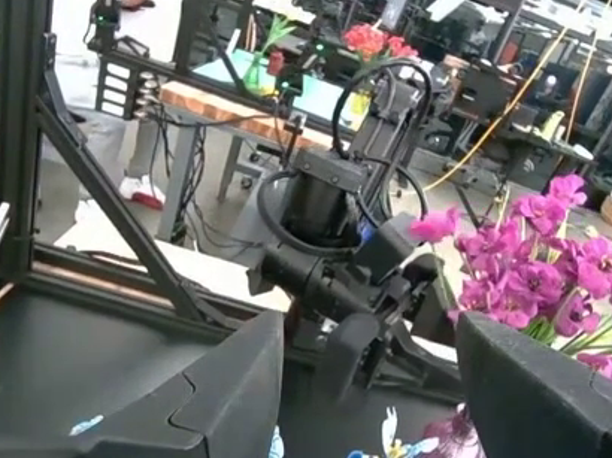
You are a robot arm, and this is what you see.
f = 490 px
Input: The magenta blossom @ 436,226: how far in front of the fingers, along the direction the hand points? I need it in cm. A rough figure will do. Format: JSON
Output: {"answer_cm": 26}
Input: Left or right of the gripper: the magenta blossom @ 436,226? Format: JSON
Output: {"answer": "right"}
